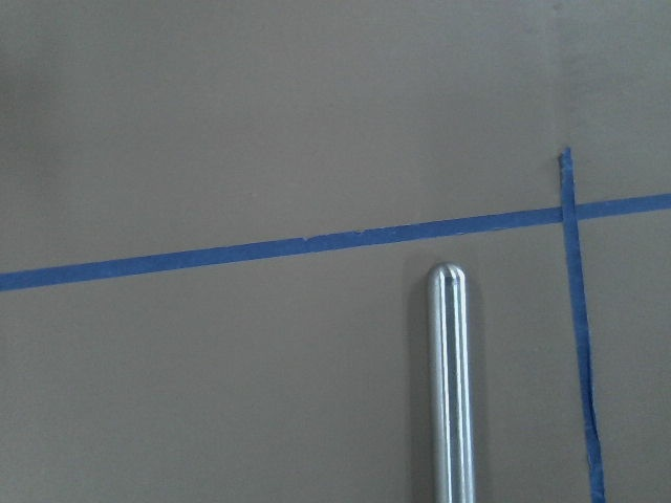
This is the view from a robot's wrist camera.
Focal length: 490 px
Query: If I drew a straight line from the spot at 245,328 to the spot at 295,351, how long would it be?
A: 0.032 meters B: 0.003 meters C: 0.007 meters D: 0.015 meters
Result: A: 0.032 meters
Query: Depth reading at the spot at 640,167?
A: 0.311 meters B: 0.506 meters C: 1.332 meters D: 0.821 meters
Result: A: 0.311 meters
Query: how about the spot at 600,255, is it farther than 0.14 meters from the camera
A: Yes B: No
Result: A: Yes
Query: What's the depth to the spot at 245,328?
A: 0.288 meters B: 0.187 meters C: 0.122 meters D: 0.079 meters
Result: A: 0.288 meters
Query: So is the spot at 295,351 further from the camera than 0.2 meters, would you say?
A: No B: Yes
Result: B: Yes
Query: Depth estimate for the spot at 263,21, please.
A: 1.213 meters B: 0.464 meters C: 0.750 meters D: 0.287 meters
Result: D: 0.287 meters
